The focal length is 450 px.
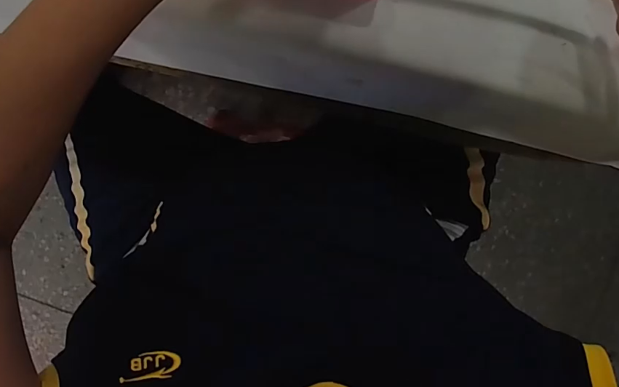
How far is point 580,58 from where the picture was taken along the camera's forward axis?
347 millimetres

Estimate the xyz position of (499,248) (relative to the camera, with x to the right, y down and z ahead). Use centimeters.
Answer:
(52.5, 16.8, 116.0)

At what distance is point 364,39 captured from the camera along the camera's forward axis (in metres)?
0.321

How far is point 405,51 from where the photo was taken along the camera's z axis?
327 mm

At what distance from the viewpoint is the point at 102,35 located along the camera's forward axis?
8.80 inches

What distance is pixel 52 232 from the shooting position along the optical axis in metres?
1.050

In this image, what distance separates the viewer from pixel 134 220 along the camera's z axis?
482 millimetres

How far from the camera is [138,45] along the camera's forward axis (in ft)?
1.200

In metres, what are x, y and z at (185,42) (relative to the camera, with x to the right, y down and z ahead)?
(-0.106, -0.125, 0.350)

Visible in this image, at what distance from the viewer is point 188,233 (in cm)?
48.4

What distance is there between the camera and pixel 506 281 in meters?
1.173
